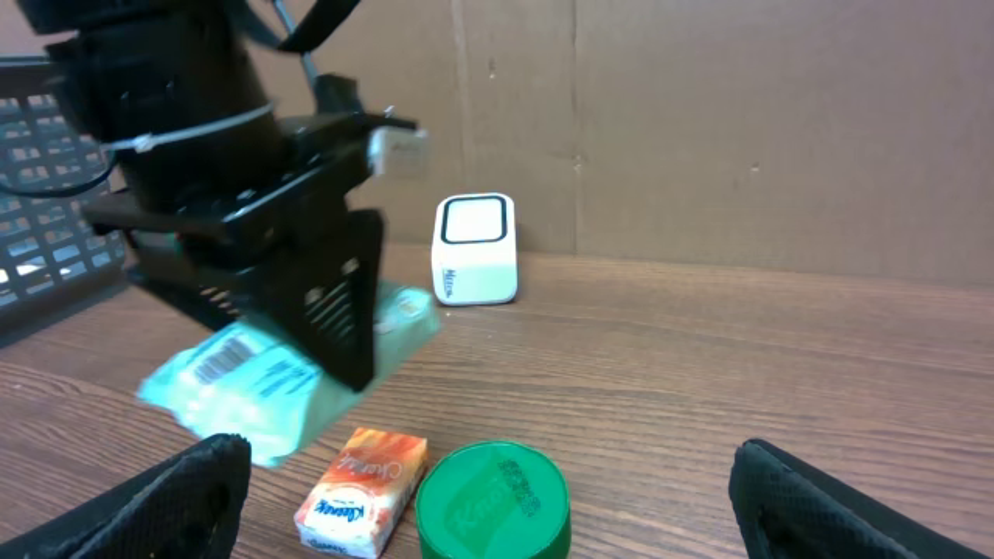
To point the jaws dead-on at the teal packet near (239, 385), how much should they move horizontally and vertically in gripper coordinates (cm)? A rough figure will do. You'd move 10 cm left and 5 cm down.
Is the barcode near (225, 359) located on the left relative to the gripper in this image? yes
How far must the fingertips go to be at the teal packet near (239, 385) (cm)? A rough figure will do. It's 14 cm.
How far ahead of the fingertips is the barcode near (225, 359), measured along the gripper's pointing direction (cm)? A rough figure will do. 9 cm along the approach axis.
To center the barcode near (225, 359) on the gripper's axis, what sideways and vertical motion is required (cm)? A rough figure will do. Move 10 cm left and 4 cm down.
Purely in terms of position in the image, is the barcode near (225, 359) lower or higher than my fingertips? In the image, the barcode near (225, 359) appears higher than the fingertips.
